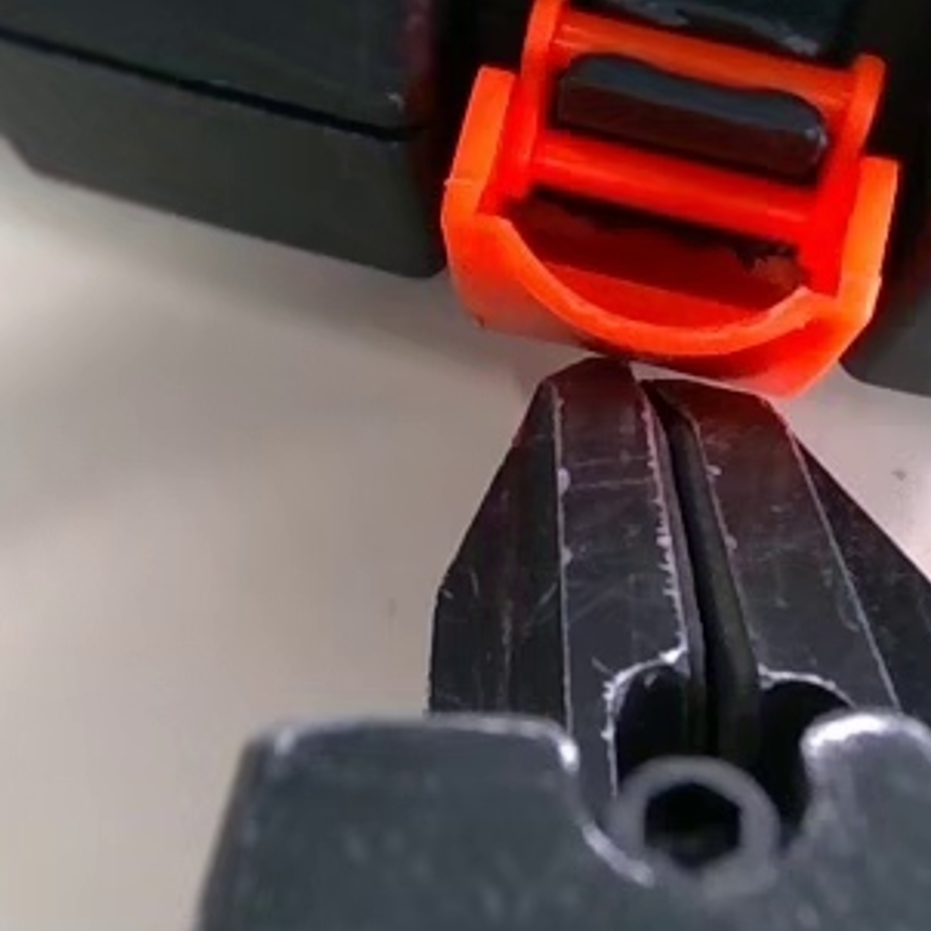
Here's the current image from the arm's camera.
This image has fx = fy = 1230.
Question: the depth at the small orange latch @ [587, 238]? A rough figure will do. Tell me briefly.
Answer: Relative to the camera, the small orange latch @ [587, 238] sits at a depth of 0.08 m.

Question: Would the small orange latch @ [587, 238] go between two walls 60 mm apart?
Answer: yes

